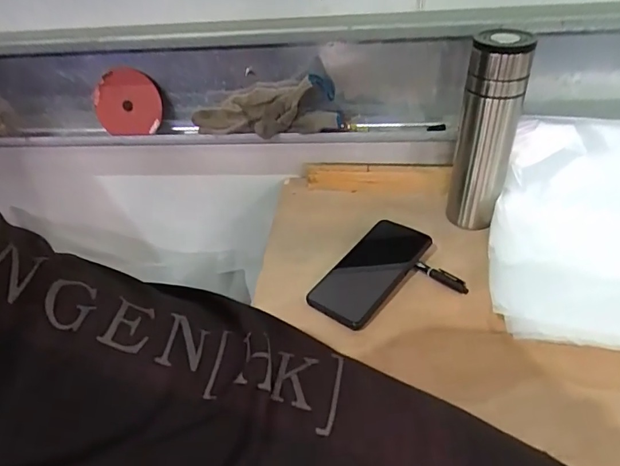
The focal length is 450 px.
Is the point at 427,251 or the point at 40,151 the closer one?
the point at 427,251

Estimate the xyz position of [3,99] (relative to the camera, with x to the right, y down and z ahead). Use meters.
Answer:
(-0.484, -0.210, 0.716)

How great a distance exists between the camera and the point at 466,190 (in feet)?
2.01

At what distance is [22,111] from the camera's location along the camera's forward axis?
720mm

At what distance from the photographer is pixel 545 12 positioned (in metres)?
0.52

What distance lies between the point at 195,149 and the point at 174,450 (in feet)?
1.85

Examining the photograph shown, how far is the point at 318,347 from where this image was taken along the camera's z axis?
0.679 feet

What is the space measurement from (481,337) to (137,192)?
59.5cm

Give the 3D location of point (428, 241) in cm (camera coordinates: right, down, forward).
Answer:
(14.7, 1.1, 56.3)

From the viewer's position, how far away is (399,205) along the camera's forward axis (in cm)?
66.5

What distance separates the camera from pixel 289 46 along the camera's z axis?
595mm

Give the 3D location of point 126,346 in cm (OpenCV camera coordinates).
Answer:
(-7.1, 4.4, 17.6)

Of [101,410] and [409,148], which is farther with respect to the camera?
[409,148]

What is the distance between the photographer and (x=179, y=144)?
0.68 m

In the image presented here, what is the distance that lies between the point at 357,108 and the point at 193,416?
0.57 m

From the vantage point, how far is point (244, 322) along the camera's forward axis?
0.21 m

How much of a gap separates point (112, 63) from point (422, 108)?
451 millimetres

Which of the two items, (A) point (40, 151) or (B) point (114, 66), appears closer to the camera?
(B) point (114, 66)

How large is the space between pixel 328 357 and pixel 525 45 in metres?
0.45

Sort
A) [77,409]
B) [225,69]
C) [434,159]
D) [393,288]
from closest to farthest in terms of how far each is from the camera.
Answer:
[77,409]
[393,288]
[225,69]
[434,159]

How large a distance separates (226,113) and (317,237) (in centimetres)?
20.9

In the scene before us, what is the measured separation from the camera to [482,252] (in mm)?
541

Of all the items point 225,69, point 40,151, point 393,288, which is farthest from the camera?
point 40,151
